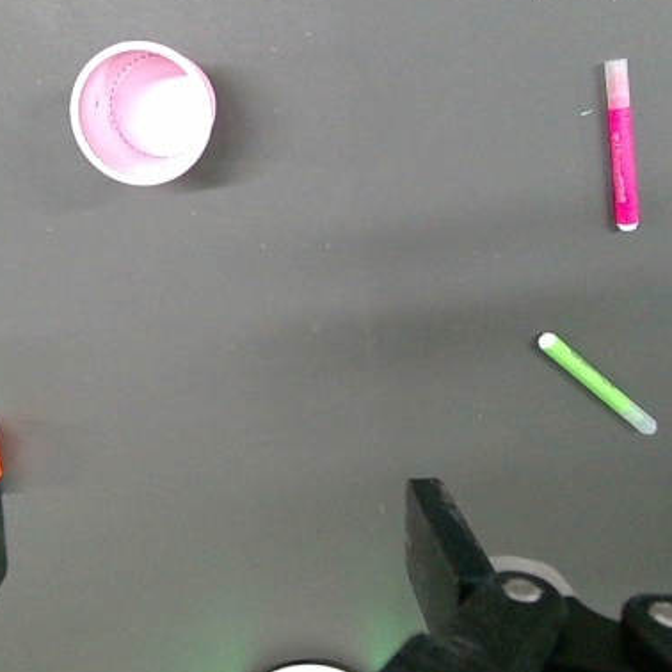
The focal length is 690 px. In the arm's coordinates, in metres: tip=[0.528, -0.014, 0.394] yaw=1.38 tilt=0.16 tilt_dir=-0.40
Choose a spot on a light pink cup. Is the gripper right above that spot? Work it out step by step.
Light pink cup: at (141, 96)
Going straight down, the gripper lands at: (254, 223)
Error right in the picture ≈ -0.083 m
Error up in the picture ≈ 0.099 m
Picture right, in the arm's axes = (cos(yaw), sin(yaw)) = (cos(1.38), sin(1.38)) = (0.190, 0.982)
Picture up, in the arm's axes = (-sin(yaw), cos(yaw)) = (-0.982, 0.190)
Move = error right · picture right + error up · picture up = -0.083 · (0.190, 0.982) + 0.099 · (-0.982, 0.190) = (-0.113, -0.063) m
New position = tip + move = (0.528, -0.014) + (-0.113, -0.063) = (0.415, -0.077) m
Distance to move = √((-0.113)² + (-0.063)²) = 0.129 m
Lined up (within 0.02 m)? 0.129 ≥ 0.02, so no
